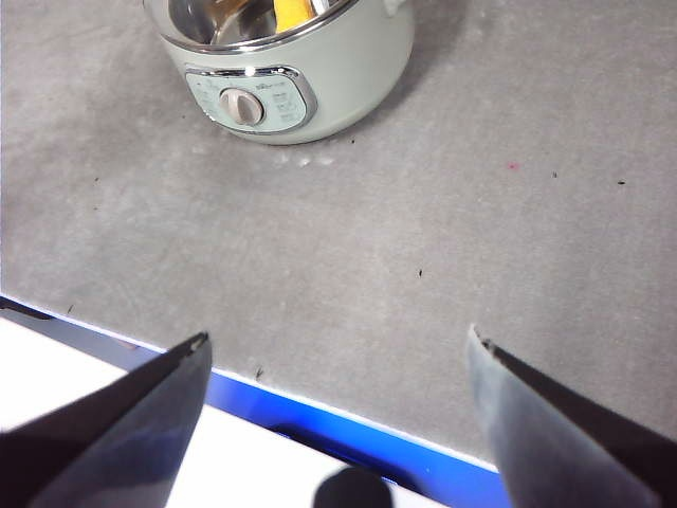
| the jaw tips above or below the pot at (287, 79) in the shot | below |
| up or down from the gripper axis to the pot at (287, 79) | up |
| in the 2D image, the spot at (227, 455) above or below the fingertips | below |
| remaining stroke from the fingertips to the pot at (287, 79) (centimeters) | 30.6 |
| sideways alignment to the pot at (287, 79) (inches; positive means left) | 1.9 |
